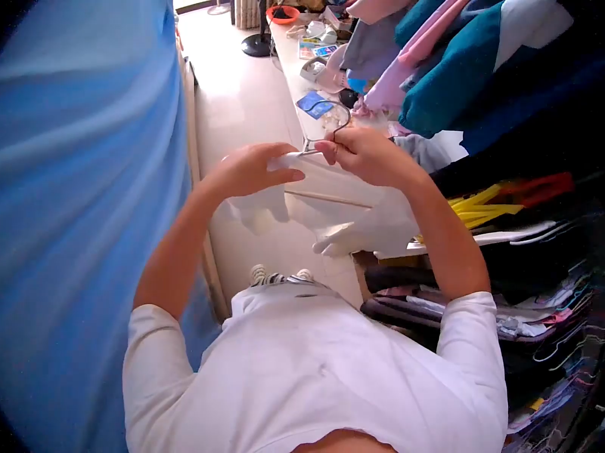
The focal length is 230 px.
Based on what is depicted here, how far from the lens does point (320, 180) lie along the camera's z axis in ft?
1.21

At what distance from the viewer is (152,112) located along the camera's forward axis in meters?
0.55

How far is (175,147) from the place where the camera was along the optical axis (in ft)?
2.27

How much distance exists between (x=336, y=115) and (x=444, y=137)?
547mm

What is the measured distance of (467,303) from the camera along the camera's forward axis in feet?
0.76

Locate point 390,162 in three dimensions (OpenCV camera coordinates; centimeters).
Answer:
(9.3, -6.9, 22.9)

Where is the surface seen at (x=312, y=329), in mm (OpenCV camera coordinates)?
(12, 128, 270)

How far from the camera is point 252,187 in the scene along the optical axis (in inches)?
11.68

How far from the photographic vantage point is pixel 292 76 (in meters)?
1.10

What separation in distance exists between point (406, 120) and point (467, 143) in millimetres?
142

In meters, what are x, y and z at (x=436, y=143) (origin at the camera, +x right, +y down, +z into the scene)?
(0.610, -0.386, 0.892)

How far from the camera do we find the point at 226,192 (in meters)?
0.28

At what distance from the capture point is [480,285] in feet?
0.81

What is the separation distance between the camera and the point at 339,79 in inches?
41.58
